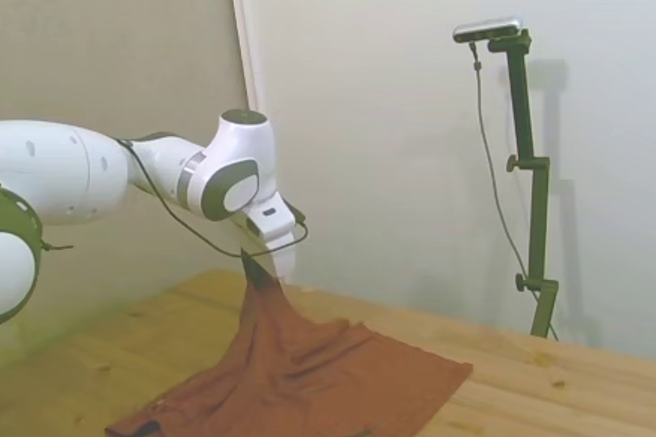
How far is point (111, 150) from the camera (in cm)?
62.5
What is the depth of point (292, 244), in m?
0.924
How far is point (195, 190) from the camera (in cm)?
80.4
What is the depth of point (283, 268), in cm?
93.0
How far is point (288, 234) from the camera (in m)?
0.921
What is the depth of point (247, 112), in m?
0.869
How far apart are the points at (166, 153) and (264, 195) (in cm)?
16.3
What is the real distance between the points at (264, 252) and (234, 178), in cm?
17.4
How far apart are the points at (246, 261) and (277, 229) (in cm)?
15.8
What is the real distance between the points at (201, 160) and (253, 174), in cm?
7.6
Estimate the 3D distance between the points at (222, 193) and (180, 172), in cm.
6.9
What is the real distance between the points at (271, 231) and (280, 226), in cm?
1.7
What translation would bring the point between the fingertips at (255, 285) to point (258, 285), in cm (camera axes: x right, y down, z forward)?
0.6, -0.1, -0.9
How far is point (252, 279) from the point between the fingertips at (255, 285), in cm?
3.1
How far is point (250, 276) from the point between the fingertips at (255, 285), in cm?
3.3
